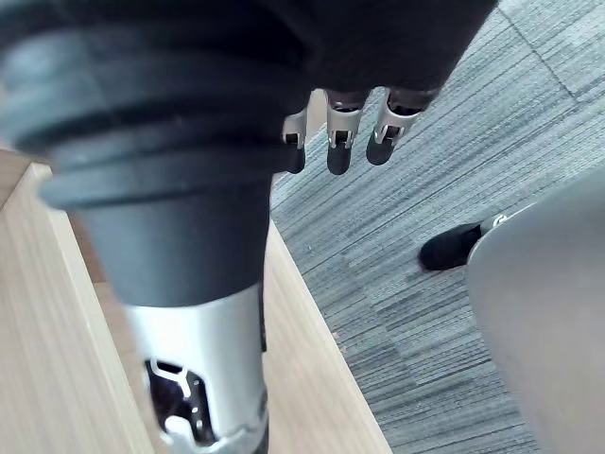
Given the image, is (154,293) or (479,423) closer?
(154,293)

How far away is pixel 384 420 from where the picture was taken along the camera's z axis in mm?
571

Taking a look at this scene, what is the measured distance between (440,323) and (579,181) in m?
0.443

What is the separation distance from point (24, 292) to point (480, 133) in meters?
0.688

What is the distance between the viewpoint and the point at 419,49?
0.066m

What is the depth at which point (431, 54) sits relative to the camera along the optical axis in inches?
2.72

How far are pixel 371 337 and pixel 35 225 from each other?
560mm

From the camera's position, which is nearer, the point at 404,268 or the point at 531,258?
the point at 531,258

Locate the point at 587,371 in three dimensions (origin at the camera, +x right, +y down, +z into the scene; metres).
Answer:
(0.135, 0.061, 0.125)

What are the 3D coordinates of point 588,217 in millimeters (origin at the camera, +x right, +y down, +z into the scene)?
(137, -10, 128)

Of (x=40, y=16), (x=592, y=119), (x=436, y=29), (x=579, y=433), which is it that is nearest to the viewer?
(x=40, y=16)

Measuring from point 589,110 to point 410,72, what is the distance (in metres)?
0.573

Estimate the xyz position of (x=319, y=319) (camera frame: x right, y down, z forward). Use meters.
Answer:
(0.055, 0.176, 0.617)

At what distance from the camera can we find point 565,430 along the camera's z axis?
135mm

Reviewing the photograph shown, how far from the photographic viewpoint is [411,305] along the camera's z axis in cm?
54.7

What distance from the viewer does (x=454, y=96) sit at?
1.672ft

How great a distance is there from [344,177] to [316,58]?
565 millimetres

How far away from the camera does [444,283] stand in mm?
520

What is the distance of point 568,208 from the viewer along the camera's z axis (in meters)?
0.138

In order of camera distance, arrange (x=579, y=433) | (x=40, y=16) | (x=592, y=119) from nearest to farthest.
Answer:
(x=40, y=16) < (x=579, y=433) < (x=592, y=119)

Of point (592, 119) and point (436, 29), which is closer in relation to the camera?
point (436, 29)

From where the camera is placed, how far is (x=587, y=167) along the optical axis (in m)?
0.424

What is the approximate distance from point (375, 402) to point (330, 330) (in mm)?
166
